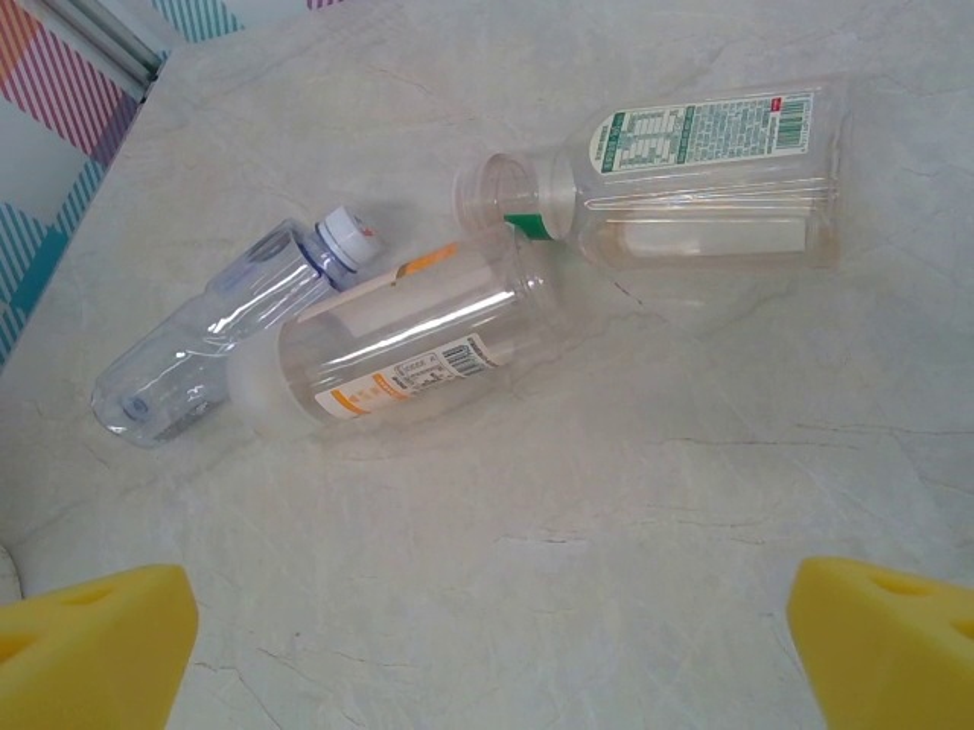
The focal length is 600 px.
Operator: For the fingers to point straight at the green-and-white label near x=728, y=130, how much horizontal and vertical travel is needed?
A) right: 0.086 m; down: 0.055 m
B) left: 0.086 m; down: 0.055 m
C) right: 0.086 m; up: 0.055 m
D) left: 0.086 m; up: 0.055 m
Robot: C
Operator: How far away along the pointing direction is the green-and-white label near x=728, y=130 from the gripper fingertips?
A) 0.050 m
B) 0.283 m
C) 0.089 m
D) 0.158 m
Robot: D
Operator: How far to the left or right of where the gripper is pointing is the white cap near x=353, y=242?
A) left: 0.068 m
B) right: 0.068 m
Robot: A
